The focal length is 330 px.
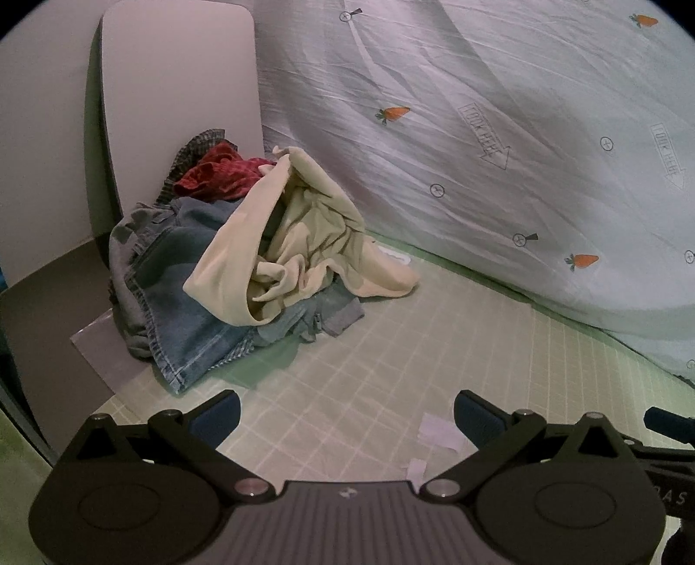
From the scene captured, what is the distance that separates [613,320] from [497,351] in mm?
326

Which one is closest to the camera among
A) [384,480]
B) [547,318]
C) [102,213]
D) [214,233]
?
[384,480]

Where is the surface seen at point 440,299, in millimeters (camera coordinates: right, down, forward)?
(172, -28, 581)

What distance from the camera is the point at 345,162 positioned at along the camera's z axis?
2.095 ft

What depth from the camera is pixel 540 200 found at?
19.78 inches

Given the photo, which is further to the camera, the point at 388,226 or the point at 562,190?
the point at 388,226

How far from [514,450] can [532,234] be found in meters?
0.59

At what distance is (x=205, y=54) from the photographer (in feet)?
1.46

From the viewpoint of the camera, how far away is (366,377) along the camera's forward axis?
1.390ft

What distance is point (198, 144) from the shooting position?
500mm

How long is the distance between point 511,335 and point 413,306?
0.19 meters

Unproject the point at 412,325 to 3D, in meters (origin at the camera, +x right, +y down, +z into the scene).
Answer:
(0.104, 0.016, 0.517)

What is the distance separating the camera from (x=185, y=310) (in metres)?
0.38

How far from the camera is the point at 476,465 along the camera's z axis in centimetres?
6.7

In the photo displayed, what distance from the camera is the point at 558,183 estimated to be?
1.542 ft

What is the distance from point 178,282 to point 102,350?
170 millimetres

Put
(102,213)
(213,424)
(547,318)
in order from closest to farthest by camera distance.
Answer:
(213,424)
(102,213)
(547,318)

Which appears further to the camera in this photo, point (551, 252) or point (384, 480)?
point (551, 252)

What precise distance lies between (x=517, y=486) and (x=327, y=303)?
43.4 centimetres

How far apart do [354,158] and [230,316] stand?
444 millimetres

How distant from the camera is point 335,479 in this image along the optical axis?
1.007ft

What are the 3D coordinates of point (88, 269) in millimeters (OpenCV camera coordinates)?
(-488, -86, 465)
